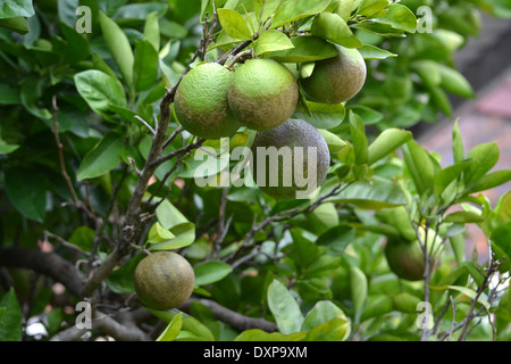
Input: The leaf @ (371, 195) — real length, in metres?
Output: 0.081 m.
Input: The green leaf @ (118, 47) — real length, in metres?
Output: 0.082 m.
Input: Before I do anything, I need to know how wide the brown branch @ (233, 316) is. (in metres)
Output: 0.015 m.
